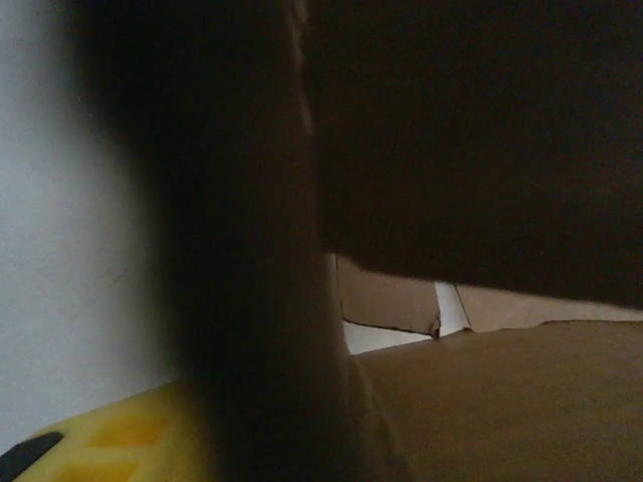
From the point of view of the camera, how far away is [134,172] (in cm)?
16.1

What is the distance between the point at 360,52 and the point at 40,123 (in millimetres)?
149

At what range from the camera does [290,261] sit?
0.176m

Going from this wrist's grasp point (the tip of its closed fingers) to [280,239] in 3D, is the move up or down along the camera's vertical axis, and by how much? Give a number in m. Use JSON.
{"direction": "up", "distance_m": 0.036}

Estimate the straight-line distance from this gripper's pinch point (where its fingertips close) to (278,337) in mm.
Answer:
76

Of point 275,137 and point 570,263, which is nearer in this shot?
point 275,137

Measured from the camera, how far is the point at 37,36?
160mm

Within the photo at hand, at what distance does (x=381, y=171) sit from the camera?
19.6 cm

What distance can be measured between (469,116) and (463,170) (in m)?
0.029

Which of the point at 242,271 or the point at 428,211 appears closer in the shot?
the point at 242,271

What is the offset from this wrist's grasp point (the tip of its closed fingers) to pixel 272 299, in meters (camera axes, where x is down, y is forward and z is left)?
(-0.010, 0.077, 0.019)

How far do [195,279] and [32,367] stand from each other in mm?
66

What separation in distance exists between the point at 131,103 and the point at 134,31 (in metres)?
0.033

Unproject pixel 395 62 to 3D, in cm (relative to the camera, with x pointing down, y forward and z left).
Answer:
(-9.3, 20.4, -4.1)

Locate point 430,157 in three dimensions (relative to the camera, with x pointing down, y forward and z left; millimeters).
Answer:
(-43, 200, -58)

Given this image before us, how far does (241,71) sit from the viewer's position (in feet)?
0.602

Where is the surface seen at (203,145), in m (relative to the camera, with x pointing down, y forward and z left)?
(-0.043, 0.173, 0.049)

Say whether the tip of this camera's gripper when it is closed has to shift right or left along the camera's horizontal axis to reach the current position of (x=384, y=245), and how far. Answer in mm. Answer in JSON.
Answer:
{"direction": "right", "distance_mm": 32}

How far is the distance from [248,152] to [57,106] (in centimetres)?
7.8

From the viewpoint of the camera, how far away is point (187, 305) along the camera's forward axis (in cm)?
15.8

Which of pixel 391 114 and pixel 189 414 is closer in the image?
pixel 189 414

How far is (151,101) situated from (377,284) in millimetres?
129

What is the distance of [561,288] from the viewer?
205mm

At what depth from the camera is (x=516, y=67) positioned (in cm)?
21.1

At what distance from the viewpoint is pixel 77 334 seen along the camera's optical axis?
0.487ft

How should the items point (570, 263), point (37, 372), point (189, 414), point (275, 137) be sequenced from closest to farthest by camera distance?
point (189, 414), point (37, 372), point (275, 137), point (570, 263)

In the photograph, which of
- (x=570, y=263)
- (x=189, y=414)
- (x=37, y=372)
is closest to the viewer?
(x=189, y=414)
